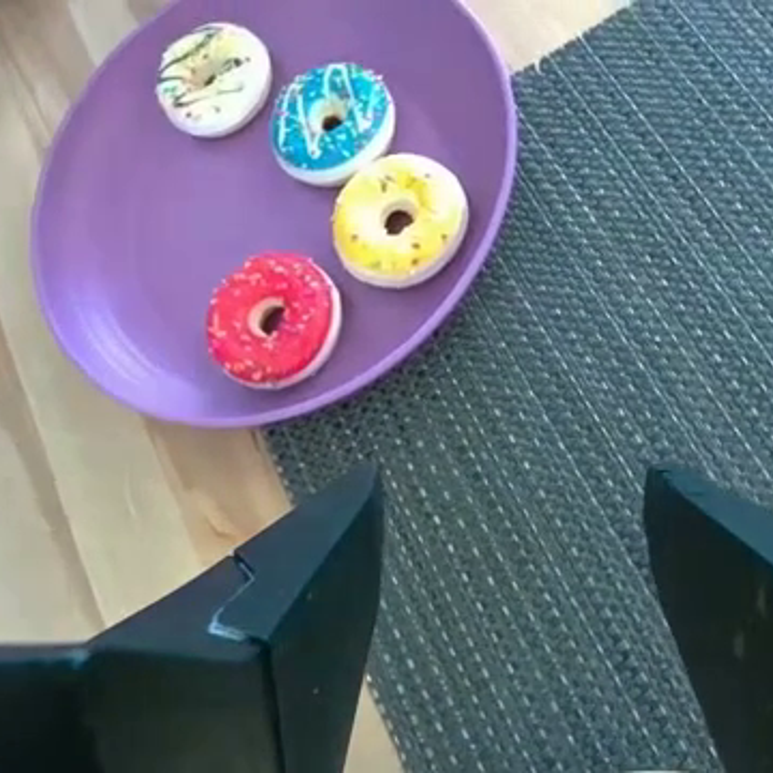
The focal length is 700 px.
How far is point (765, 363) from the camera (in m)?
0.228
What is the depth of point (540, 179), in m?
0.261
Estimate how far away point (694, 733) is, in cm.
20.4
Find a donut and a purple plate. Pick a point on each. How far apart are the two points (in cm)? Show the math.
Donut: at (333, 106), depth: about 26.4 cm
Purple plate: at (162, 202), depth: about 28.7 cm
Difference in the image plane: about 8.1 cm
Depth difference = 28.7 - 26.4 = 2.3 cm
Distance = sqrt(difference in the image plane^2 + depth difference^2) = sqrt(8.1^2 + 2.3^2) = 8.4 cm
